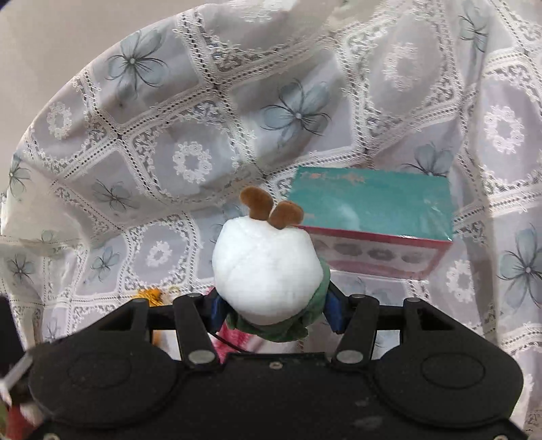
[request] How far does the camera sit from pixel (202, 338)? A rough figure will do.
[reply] The depth is 6cm.
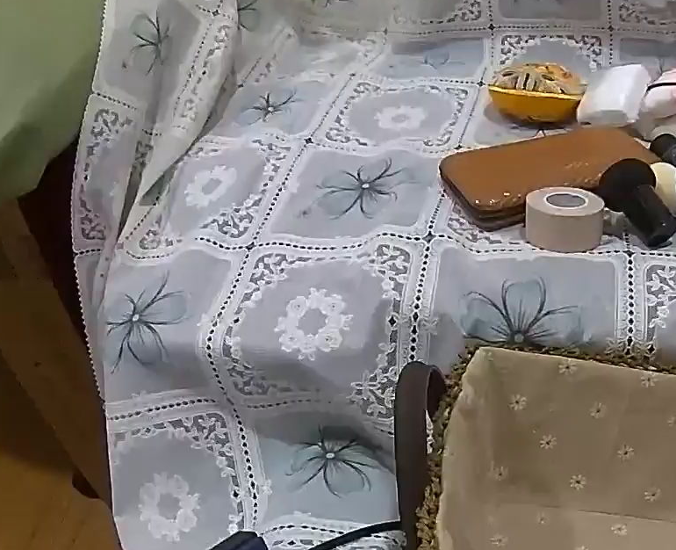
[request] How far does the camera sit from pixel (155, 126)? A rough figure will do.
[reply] The depth is 55cm.
